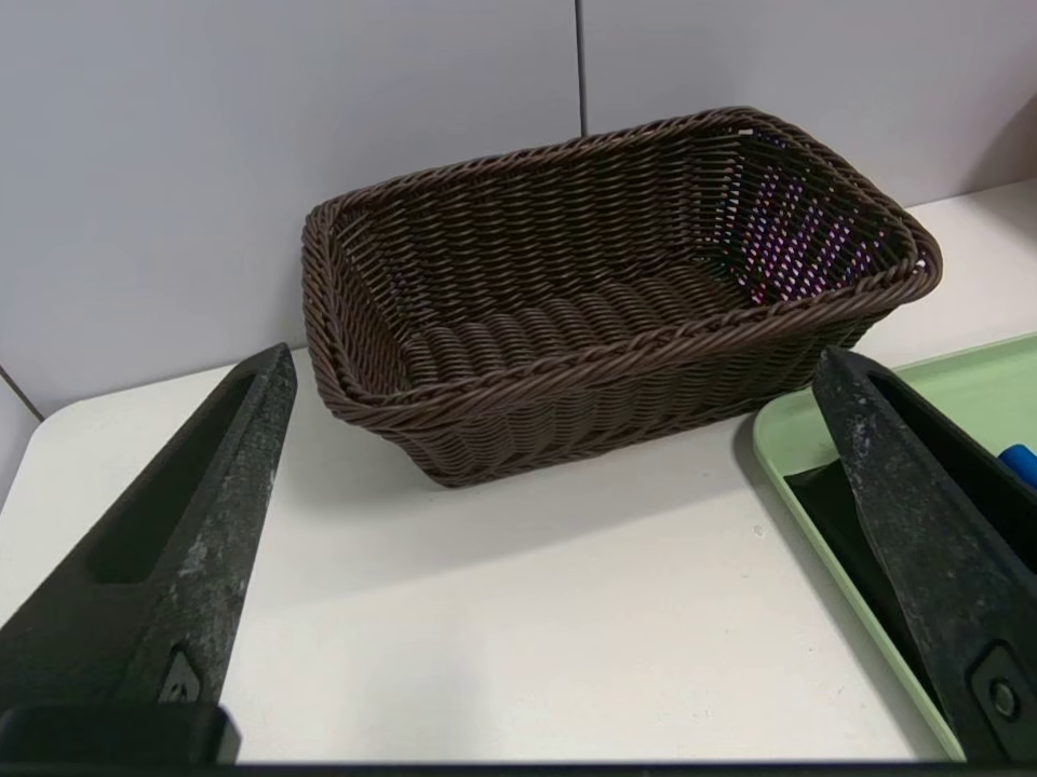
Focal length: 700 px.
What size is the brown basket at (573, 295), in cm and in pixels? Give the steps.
True size ~ 29.5 cm
Opposite edges: (313, 359), (911, 219)
Apparent size = sqrt((911 - 313)**2 + (359 - 219)**2) = 614 px
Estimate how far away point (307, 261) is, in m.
0.374
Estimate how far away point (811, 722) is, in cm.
27.3
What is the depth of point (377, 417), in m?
0.291
